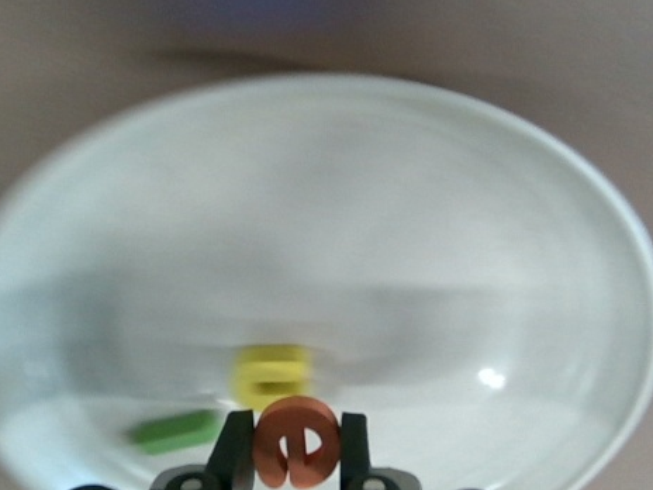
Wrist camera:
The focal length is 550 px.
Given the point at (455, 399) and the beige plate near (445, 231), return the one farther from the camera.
The point at (455, 399)

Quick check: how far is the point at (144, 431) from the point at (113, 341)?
0.04 meters

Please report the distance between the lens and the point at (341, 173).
0.14 meters

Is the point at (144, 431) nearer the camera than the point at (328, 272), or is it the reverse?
The point at (328, 272)

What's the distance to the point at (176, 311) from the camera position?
0.17 meters

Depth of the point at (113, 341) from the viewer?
0.17 meters

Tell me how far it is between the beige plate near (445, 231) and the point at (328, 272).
0.04 meters

